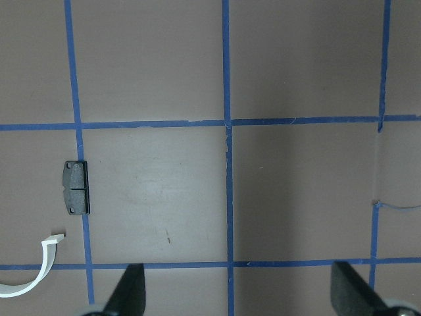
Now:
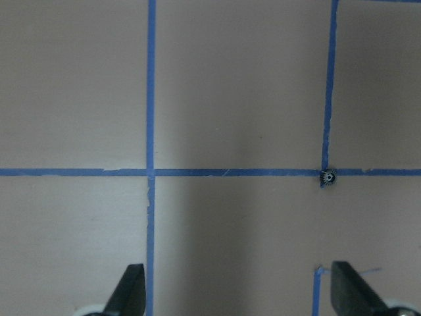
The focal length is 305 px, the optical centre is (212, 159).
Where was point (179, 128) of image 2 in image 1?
[253, 82]
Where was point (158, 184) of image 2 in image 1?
[234, 133]
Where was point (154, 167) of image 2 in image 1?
[231, 118]
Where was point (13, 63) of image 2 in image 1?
[112, 32]
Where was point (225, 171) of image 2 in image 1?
[293, 120]
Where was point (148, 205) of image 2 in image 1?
[227, 150]
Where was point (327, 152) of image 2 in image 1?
[384, 100]
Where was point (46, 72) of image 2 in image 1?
[139, 39]
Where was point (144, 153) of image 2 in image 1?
[222, 106]
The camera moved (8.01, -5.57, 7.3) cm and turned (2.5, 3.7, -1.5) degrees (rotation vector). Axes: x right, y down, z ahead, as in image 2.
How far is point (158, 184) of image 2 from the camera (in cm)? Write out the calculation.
In image 1: (234, 133)
Lens distortion: small
With the camera's turn undone = (234, 133) rotated by (-2.5, -3.7, 1.5) degrees = (215, 147)
Disparity in x = 215 - 158 = 57 px
Pixels from centre = 215 - 212 = 3 px
Depth = (focal length * move right - pixels from centre * move ahead) / disparity = (305 * 8.01 - 3 * 7.3) / 57 = (2443.05 - 21.9) / 57 = 2421.15 / 57 = 42.5 cm
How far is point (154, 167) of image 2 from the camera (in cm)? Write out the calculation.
In image 1: (231, 118)
Lens distortion: small
With the camera's turn undone = (231, 118) rotated by (-2.5, -3.7, 1.5) degrees = (212, 132)
Disparity in x = 212 - 154 = 58 px
Pixels from centre = 212 - 212 = 0 px
Depth = (focal length * move right - pixels from centre * move ahead) / disparity = (305 * 8.01 - 0 * 7.3) / 58 = (2443.05 - 0) / 58 = 2443.05 / 58 = 42.1 cm
